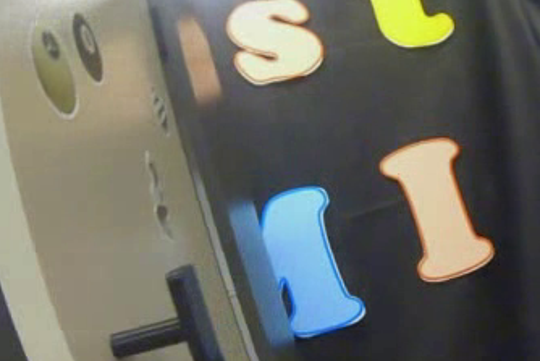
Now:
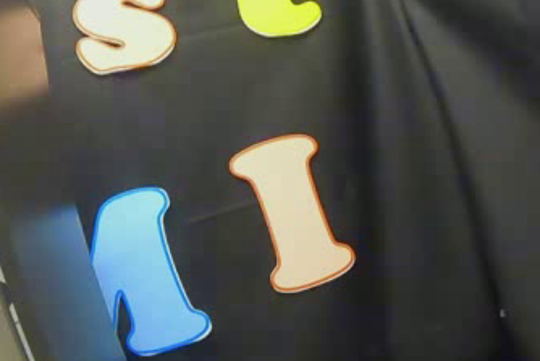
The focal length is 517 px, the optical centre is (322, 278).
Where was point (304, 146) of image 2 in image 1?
[447, 148]
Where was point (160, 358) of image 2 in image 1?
[318, 339]
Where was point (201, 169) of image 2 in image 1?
[355, 170]
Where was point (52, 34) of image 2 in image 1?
[215, 48]
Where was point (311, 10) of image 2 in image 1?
[443, 22]
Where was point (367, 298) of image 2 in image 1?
[505, 288]
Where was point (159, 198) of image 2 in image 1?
[319, 196]
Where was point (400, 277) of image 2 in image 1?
[534, 269]
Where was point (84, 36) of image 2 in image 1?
[240, 49]
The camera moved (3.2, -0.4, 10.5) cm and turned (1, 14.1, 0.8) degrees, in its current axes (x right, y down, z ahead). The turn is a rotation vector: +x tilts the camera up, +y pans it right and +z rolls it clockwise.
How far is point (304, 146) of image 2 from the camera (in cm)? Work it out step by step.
Match in image 1: (447, 148)
Lens distortion: too large to triangulate
Estimated depth: about 92.0 cm
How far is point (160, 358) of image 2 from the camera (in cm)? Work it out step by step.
Match in image 1: (318, 339)
Lens distortion: too large to triangulate
Estimated depth: about 86.5 cm
